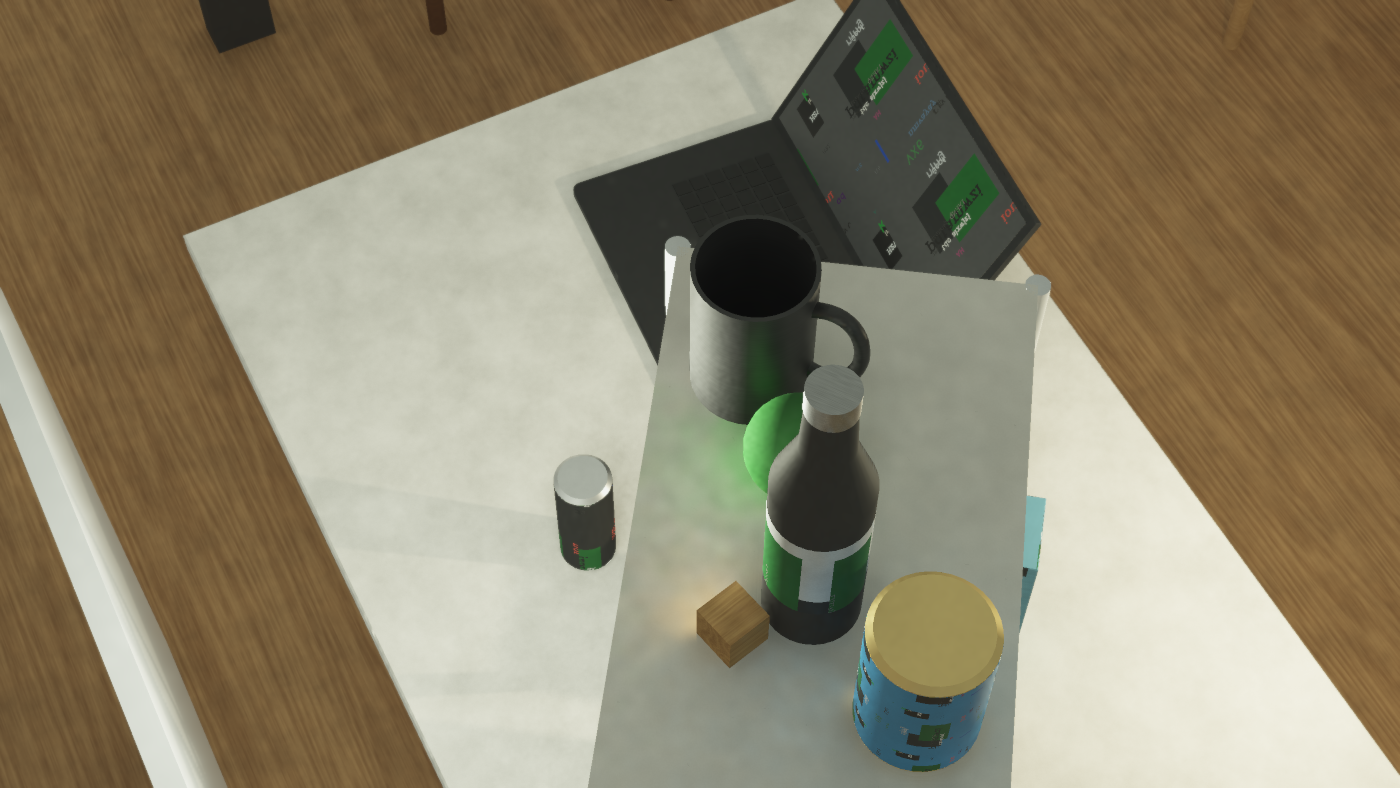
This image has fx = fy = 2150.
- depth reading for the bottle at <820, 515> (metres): 1.13
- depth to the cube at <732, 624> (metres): 1.23
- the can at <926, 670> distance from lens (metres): 1.13
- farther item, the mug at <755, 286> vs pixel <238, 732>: pixel <238, 732>
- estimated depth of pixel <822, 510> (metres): 1.13
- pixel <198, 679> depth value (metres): 2.85
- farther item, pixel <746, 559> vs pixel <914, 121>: pixel <914, 121>
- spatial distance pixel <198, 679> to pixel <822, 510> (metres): 1.90
